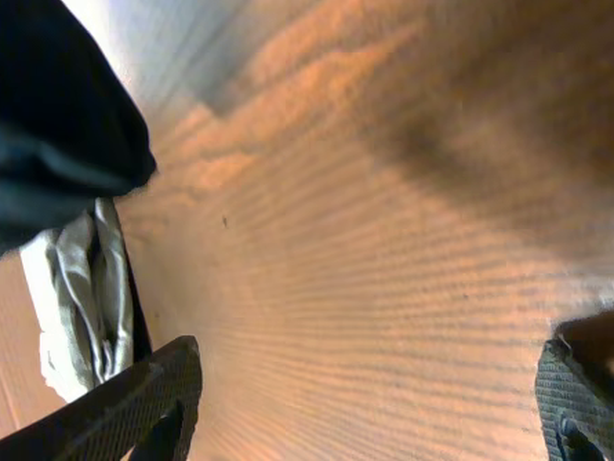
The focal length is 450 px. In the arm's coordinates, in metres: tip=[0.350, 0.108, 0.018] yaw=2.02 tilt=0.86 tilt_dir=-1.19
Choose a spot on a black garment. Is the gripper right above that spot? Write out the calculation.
Black garment: at (40, 148)
Spot straight below the gripper: (463, 318)
Error right in the image ≈ -0.100 m
Error up in the image ≈ 0.036 m
Image right, in the arm's axes = (cos(yaw), sin(yaw)) = (cos(2.02), sin(2.02)) = (-0.434, 0.901)
Image up, in the arm's axes = (-sin(yaw), cos(yaw)) = (-0.901, -0.434)
Move = error right × image right + error up × image up = -0.100 × (-0.434, 0.901) + 0.036 × (-0.901, -0.434) = (0.011, -0.106) m
Target = tip + move = (0.350, 0.108) + (0.011, -0.106) = (0.361, 0.002) m
Length of the move = √(0.011² + (-0.106)²) = 0.107 m
Lined up (within 0.02 m)? 0.107 ≥ 0.02, so no
